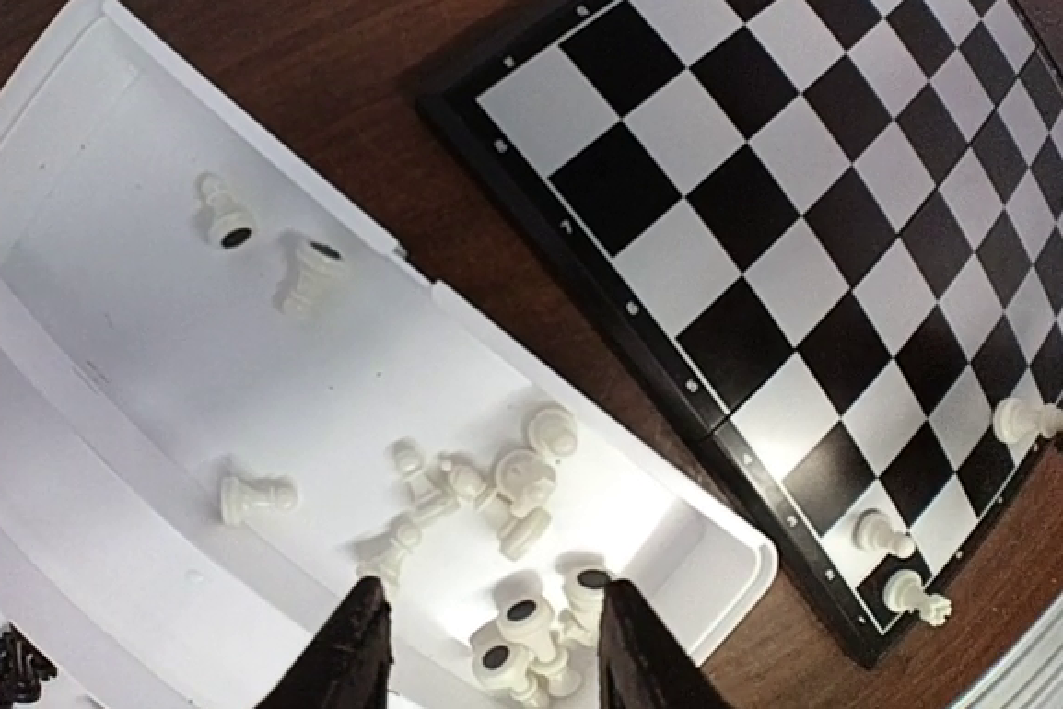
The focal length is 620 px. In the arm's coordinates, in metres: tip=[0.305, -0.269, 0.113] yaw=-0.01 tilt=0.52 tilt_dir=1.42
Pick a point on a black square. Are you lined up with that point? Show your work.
Black square: pixel (614, 186)
Going straight down, the gripper lands at: (472, 486)
Gap right in the picture: about 0.043 m
Gap up in the picture: about 0.092 m
Picture right, in the arm's axes = (cos(yaw), sin(yaw)) = (cos(-0.01), sin(-0.01)) = (1.000, -0.010)
Picture up, in the arm's axes = (-sin(yaw), cos(yaw)) = (0.010, 1.000)
Move = gap right * picture right + gap up * picture up = 0.043 * (1.000, -0.010) + 0.092 * (0.010, 1.000) = (0.044, 0.092) m
Goal = tip + move = (0.305, -0.269) + (0.044, 0.092) = (0.349, -0.177) m
Length of the move = sqrt(0.044^2 + 0.092^2) = 0.102 m
Lined up (within 0.02 m)? 0.102 >= 0.02, so no
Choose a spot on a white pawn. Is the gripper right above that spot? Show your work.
White pawn: pixel (905, 595)
Going straight down, the gripper lands at: (472, 486)
Gap right in the picture: about 0.165 m
Gap up in the picture: about -0.055 m
Picture right, in the arm's axes = (cos(yaw), sin(yaw)) = (cos(-0.01), sin(-0.01)) = (1.000, -0.010)
Picture up, in the arm's axes = (-sin(yaw), cos(yaw)) = (0.010, 1.000)
Move = gap right * picture right + gap up * picture up = 0.165 * (1.000, -0.010) + (-0.055) * (0.010, 1.000) = (0.164, -0.057) m
Goal = tip + move = (0.305, -0.269) + (0.164, -0.057) = (0.469, -0.326) m
Length of the move = sqrt(0.164^2 + (-0.057)^2) = 0.174 m
Lined up (within 0.02 m)? 0.174 >= 0.02, so no
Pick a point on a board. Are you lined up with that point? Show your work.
Board: pixel (774, 140)
Going straight down, the gripper lands at: (472, 486)
Gap right in the picture: about 0.101 m
Gap up in the picture: about 0.112 m
Picture right, in the arm's axes = (cos(yaw), sin(yaw)) = (cos(-0.01), sin(-0.01)) = (1.000, -0.010)
Picture up, in the arm's axes = (-sin(yaw), cos(yaw)) = (0.010, 1.000)
Move = gap right * picture right + gap up * picture up = 0.101 * (1.000, -0.010) + 0.112 * (0.010, 1.000) = (0.102, 0.111) m
Goal = tip + move = (0.305, -0.269) + (0.102, 0.111) = (0.407, -0.158) m
Length of the move = sqrt(0.102^2 + 0.111^2) = 0.151 m
Lined up (within 0.02 m)? 0.151 >= 0.02, so no
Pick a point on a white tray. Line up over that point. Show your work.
White tray: pixel (87, 360)
Going straight down, the gripper lands at: (472, 486)
Gap right in the picture: about -0.133 m
Gap up in the picture: about 0.035 m
Picture right, in the arm's axes = (cos(yaw), sin(yaw)) = (cos(-0.01), sin(-0.01)) = (1.000, -0.010)
Picture up, in the arm's axes = (-sin(yaw), cos(yaw)) = (0.010, 1.000)
Move = gap right * picture right + gap up * picture up = -0.133 * (1.000, -0.010) + 0.035 * (0.010, 1.000) = (-0.133, 0.036) m
Goal = tip + move = (0.305, -0.269) + (-0.133, 0.036) = (0.172, -0.233) m
Length of the move = sqrt((-0.133)^2 + 0.036^2) = 0.138 m
Lined up to begin with (within 0.02 m)? 0.138 >= 0.02, so no
